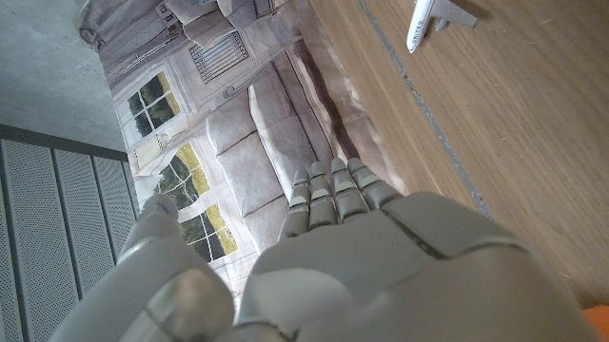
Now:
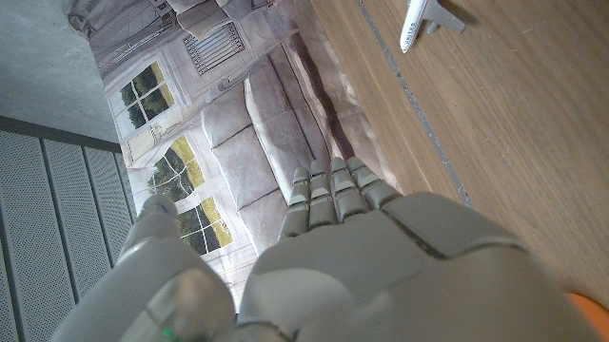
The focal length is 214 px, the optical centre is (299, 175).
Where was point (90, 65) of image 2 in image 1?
[100, 76]
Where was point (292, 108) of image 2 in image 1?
[296, 114]
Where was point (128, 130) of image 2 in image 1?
[135, 139]
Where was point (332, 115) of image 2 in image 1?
[337, 120]
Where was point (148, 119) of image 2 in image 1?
[155, 127]
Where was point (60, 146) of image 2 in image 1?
[70, 156]
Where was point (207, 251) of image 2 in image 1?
[212, 259]
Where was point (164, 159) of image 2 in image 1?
[169, 166]
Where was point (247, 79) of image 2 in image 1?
[252, 86]
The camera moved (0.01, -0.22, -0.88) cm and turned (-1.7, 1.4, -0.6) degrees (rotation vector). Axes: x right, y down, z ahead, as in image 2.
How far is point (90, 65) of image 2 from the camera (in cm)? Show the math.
In image 1: (100, 76)
Lens distortion: small, but non-square pixels can throw off triangulation
Depth by eye ≈ 104.4 cm
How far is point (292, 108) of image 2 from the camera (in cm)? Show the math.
In image 1: (296, 114)
Lens distortion: small
Without the rotation = (296, 114) rotated by (1.7, -1.4, 0.6) degrees = (291, 107)
Shift in x = 291 - 292 = -1 px, too small to triangulate
Depth by eye ≈ 59.8 cm
